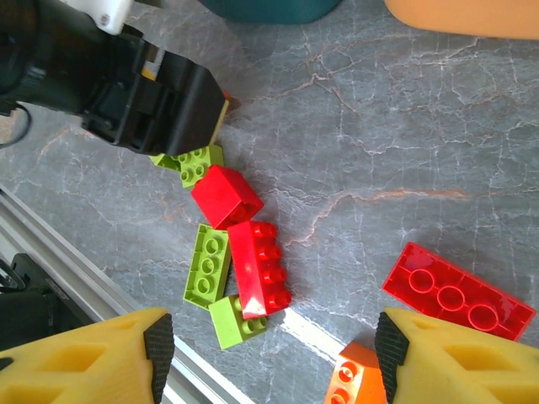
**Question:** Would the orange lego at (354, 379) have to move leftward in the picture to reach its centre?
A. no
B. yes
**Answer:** B.

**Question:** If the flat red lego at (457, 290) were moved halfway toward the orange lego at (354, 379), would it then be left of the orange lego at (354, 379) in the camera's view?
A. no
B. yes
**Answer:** A.

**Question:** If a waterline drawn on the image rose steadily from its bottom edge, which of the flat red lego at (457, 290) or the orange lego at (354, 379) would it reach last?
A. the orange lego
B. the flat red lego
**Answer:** B.

